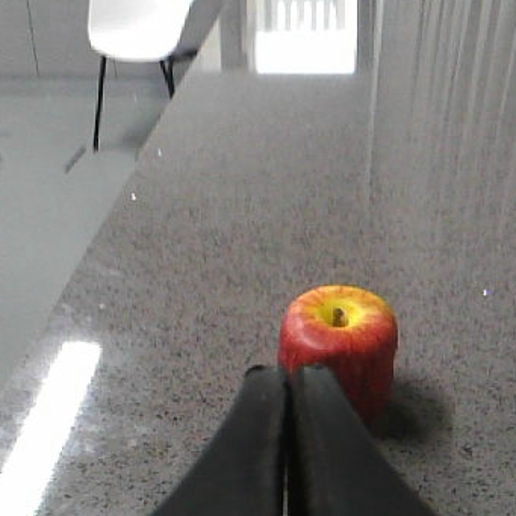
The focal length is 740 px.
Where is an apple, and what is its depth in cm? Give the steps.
Position in the image: (338, 326)
Opposite edges: (289, 305), (393, 373)
Apparent span = sqrt((393 - 289)^2 + (373 - 305)^2) = 124 px
Actual span ≈ 6.5 cm
Distance = focal length * actual span / apparent span = 740 * 6.5 / 124 = 38.8 cm
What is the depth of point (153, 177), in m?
0.74
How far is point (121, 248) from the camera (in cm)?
59.9
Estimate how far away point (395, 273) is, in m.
0.57
